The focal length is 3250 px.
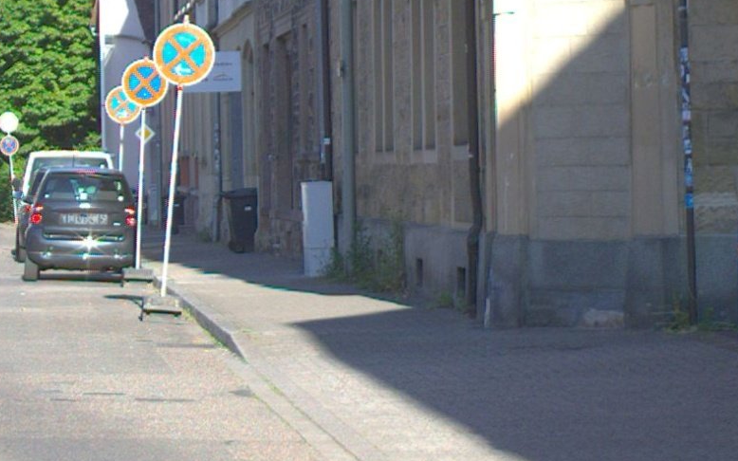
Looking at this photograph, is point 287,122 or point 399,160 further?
point 287,122

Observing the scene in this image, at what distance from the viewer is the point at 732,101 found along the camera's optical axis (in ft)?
85.3

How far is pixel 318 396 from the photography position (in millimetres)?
20830

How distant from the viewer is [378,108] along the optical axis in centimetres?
3789

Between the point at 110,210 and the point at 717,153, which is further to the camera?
the point at 110,210

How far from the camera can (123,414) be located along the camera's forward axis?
19541 millimetres

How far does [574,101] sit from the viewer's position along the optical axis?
26.8m

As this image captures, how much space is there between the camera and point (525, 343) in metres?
25.0

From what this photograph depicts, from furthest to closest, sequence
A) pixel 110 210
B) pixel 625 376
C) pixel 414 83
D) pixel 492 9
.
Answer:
pixel 110 210, pixel 414 83, pixel 492 9, pixel 625 376

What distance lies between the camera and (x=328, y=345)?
2581 centimetres

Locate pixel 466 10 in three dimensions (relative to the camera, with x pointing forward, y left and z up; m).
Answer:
(31.55, -0.94, 2.11)

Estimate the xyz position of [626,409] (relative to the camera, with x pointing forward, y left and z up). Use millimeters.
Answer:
(19225, -1508, -1041)

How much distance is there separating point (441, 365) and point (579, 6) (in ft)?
15.3

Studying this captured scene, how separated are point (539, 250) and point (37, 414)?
8286 mm

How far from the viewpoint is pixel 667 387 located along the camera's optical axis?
67.2 ft

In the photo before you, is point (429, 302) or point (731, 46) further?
point (429, 302)

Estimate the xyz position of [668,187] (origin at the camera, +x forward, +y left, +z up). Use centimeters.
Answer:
(2607, -238, 35)

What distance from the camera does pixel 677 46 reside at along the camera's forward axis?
85.0 ft

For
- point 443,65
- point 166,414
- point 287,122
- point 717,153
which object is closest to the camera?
point 166,414

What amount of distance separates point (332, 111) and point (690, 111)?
810 inches

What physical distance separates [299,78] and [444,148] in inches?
687

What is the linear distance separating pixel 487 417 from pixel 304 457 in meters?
2.61

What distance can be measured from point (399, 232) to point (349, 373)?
14078 mm
